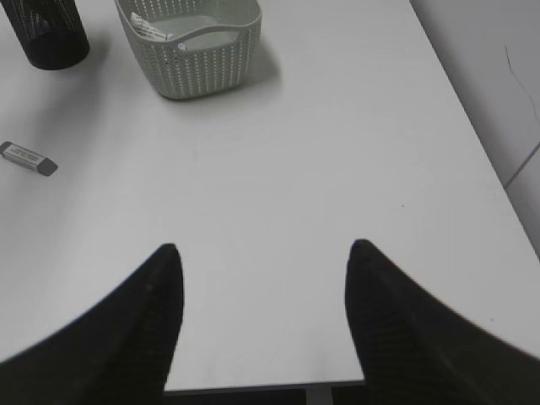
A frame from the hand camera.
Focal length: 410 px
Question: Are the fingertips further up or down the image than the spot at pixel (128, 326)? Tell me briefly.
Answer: The fingertips are further up in the image.

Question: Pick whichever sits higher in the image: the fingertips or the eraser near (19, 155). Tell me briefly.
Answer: The eraser near (19, 155) is higher in the image.

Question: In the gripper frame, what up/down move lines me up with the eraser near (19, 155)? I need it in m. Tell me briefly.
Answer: Move the gripper 0.073 m down.

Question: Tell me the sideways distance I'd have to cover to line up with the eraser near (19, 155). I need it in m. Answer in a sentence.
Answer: I need to move sideways to line up with the eraser near (19, 155), and the move is 0.246 m left.

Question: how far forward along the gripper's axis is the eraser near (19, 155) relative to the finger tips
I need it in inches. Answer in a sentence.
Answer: Along where the gripper points, the separation between its tips and the eraser near (19, 155) is 12.0 in.

